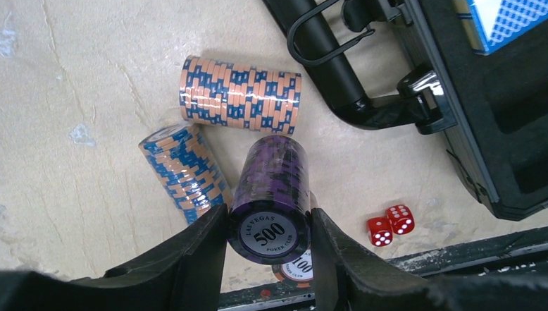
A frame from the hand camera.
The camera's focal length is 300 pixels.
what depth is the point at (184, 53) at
about 20.1 centimetres
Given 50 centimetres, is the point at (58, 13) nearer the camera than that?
yes
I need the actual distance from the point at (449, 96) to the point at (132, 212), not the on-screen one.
about 24.4 centimetres
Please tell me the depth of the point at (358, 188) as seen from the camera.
about 24.3 centimetres
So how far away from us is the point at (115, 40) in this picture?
about 19.8 centimetres
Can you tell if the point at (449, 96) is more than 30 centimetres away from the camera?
no
